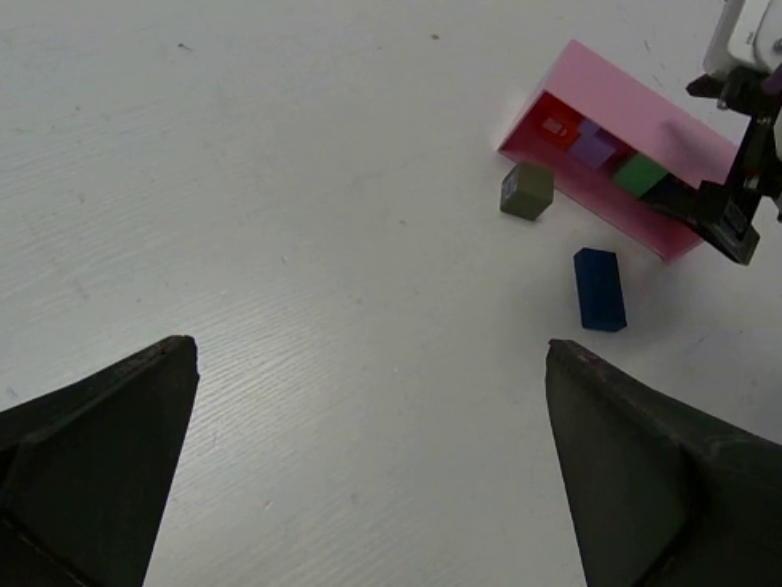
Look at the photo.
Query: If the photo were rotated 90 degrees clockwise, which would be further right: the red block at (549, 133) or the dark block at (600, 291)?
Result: the red block
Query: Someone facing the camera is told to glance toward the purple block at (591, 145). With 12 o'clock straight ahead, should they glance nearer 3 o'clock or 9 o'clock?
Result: 9 o'clock
